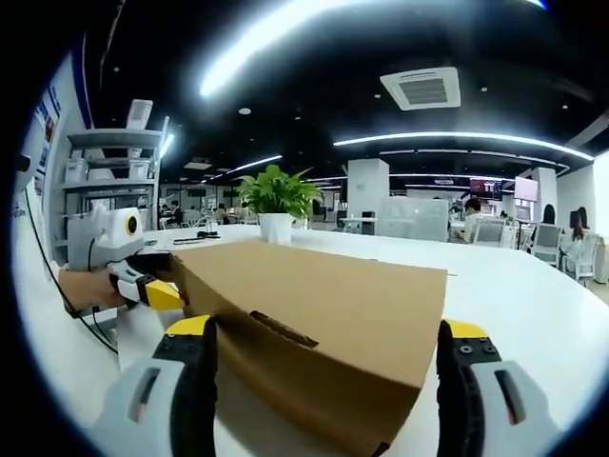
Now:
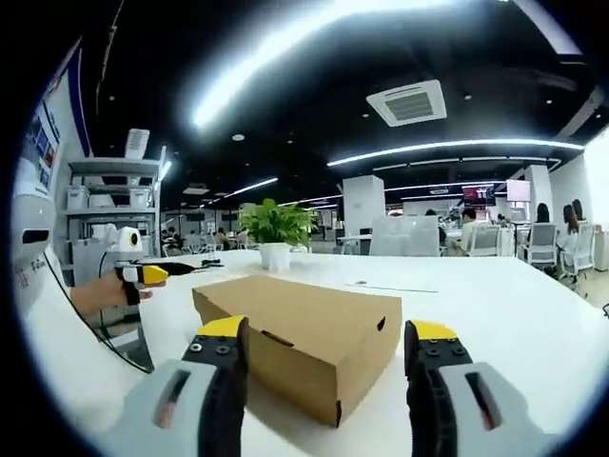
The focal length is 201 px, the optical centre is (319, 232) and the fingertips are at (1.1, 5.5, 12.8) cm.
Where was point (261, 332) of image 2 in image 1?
[250, 315]
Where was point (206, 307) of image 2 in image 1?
[192, 282]
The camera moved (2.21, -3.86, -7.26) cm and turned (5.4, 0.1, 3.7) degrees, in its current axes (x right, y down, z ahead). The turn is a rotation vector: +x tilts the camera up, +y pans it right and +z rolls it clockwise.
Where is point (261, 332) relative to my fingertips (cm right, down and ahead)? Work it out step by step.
Match in image 1: (250, 315)
Lens distortion: too large to triangulate
Estimated depth ≈ 16.1 cm
Right of the camera ≈ -5.4 cm
Down from the camera ≈ 9.2 cm
From the fingertips = (right, down, depth) − fingertips = (-5.4, 9.2, 16.1) − (1.1, 5.5, 12.8) = (-6.5, 3.7, 3.3) cm
Is that point where the fingertips would close? no
